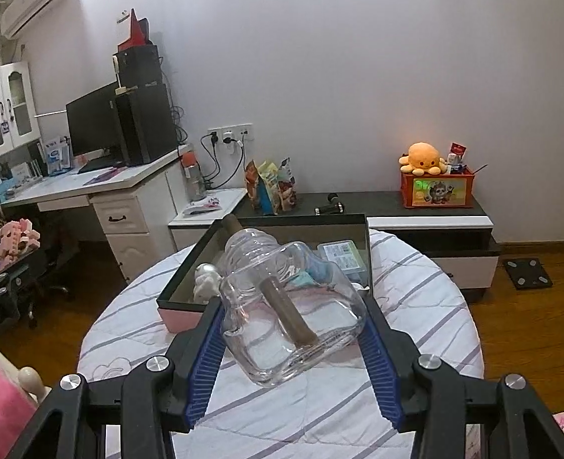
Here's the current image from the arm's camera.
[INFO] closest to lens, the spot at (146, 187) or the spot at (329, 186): The spot at (146, 187)
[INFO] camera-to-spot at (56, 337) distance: 1.36 m
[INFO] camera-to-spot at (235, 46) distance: 1.31 m
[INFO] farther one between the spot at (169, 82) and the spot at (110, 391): The spot at (169, 82)
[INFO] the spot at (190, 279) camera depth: 0.46 m
